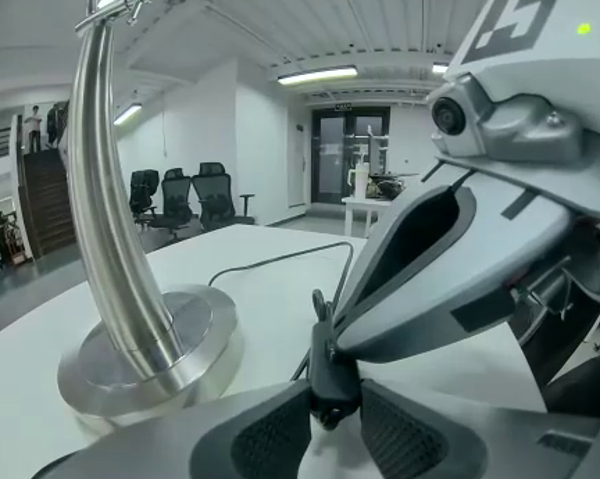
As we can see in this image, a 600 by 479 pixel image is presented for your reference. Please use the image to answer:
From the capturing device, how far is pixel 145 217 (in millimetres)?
3379

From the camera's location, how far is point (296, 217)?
490.2 cm

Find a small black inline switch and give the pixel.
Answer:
(332, 379)

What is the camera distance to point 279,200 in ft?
13.873

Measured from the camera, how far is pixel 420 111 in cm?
372.6

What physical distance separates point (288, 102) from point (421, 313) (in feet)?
15.756

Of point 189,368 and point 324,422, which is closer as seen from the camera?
point 324,422

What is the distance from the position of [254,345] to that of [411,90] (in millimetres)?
4858

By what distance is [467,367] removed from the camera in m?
0.112

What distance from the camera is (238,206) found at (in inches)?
130.86

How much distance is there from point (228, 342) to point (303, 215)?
500.7 cm

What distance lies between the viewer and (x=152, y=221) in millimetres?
2758

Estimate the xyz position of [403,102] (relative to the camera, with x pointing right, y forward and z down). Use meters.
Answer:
(1.908, 3.594, -2.815)

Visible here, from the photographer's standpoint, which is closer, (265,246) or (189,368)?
(189,368)

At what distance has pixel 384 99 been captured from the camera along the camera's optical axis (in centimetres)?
371.3

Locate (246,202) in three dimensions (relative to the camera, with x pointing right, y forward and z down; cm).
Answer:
(-67.9, 271.3, -48.3)

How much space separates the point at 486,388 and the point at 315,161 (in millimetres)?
5270

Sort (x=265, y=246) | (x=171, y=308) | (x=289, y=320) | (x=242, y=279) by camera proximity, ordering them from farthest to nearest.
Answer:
(x=265, y=246), (x=242, y=279), (x=289, y=320), (x=171, y=308)
